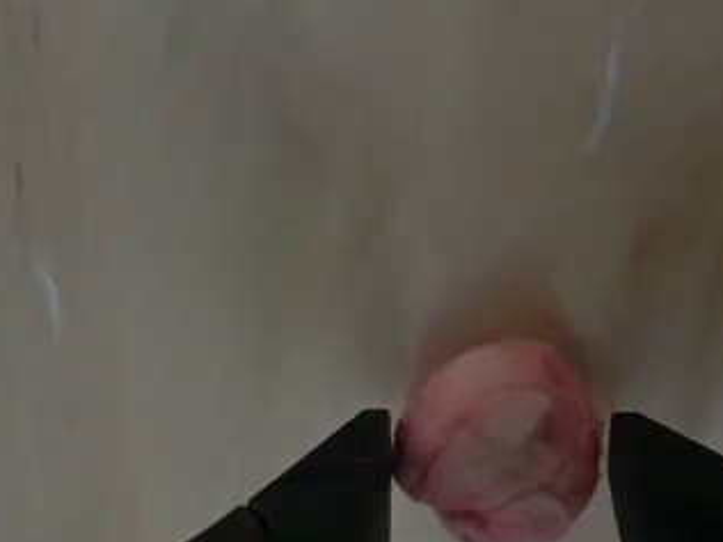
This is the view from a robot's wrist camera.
Taking 60 millimetres as the threshold, is pixel column 117, row 465 beyond it from the camera?
A) No
B) Yes
Answer:
B
Taking 200 millimetres as the threshold, is pixel column 74, row 328 beyond it from the camera?
A) No
B) Yes
Answer:
A
Taking 50 millimetres as the threshold, is pixel column 490, row 277 beyond it from the camera?
A) Yes
B) No
Answer:
A
Taking 60 millimetres as the threshold, is pixel column 406, row 405 beyond it from the camera?
A) No
B) Yes
Answer:
B
